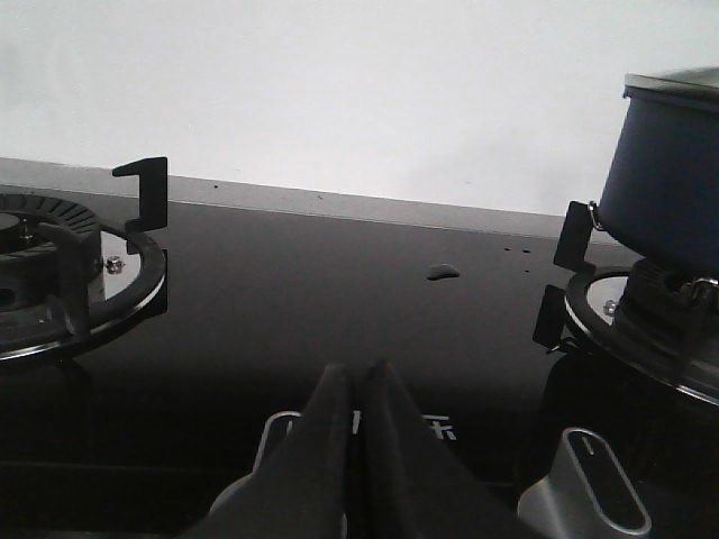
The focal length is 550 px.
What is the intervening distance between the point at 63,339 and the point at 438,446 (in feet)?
0.77

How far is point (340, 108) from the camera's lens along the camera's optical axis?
534 millimetres

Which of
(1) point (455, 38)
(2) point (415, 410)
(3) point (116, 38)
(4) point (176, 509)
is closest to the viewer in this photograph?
(2) point (415, 410)

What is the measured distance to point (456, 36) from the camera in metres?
0.52

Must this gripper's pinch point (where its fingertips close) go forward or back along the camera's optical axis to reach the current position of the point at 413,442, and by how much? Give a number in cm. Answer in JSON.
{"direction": "back", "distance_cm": 3.3}

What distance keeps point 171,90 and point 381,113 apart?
0.645 ft

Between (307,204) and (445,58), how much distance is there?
0.628 feet

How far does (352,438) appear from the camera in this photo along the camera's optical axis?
0.330 ft

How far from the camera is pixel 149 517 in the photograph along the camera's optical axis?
18.5cm

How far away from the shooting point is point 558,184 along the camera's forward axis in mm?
586

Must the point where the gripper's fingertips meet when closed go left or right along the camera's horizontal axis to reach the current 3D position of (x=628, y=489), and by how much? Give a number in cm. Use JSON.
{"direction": "right", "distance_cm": 7.8}

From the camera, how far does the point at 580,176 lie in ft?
1.92

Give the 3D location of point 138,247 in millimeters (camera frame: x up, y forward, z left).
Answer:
(0, 350, 139)

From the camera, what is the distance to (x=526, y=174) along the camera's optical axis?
578mm

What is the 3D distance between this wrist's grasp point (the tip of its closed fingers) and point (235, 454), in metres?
0.12

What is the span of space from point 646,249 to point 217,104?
0.39m

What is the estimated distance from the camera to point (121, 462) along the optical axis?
205mm

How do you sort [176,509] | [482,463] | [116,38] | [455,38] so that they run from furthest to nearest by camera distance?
[455,38]
[116,38]
[482,463]
[176,509]

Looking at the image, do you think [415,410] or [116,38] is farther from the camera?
[116,38]

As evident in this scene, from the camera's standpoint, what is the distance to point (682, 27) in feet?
1.78

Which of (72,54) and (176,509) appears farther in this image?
(72,54)

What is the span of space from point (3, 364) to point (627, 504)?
0.819ft

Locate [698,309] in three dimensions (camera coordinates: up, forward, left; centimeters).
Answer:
(-3.2, 29.1, -17.6)

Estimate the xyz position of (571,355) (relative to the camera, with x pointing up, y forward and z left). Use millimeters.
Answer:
(-61, 313, -119)

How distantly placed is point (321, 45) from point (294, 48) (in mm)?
25

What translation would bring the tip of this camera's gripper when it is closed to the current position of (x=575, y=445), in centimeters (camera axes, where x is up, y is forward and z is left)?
(-3.1, 6.3, -7.0)

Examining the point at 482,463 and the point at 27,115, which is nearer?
the point at 482,463
